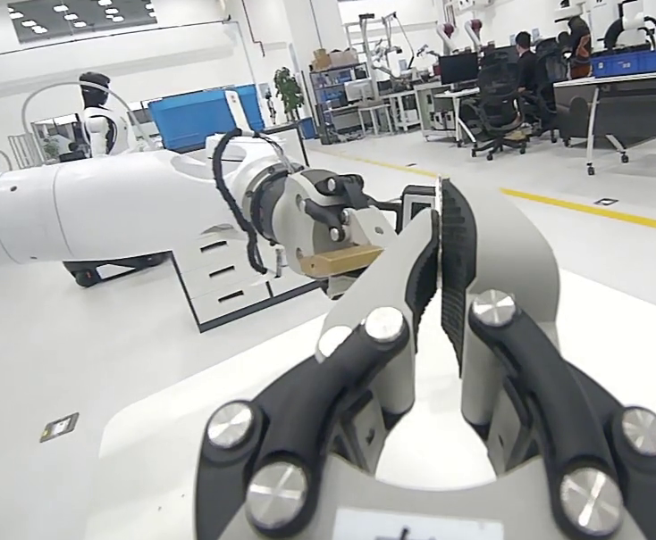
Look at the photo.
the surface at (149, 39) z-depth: 20.6 feet.
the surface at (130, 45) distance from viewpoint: 20.6 feet.
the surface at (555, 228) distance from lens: 7.5 feet.
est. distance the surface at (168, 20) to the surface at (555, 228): 21.8 feet.
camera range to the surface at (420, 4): 21.2 feet.
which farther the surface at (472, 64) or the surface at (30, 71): The surface at (30, 71).
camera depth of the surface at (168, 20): 21.1 feet.
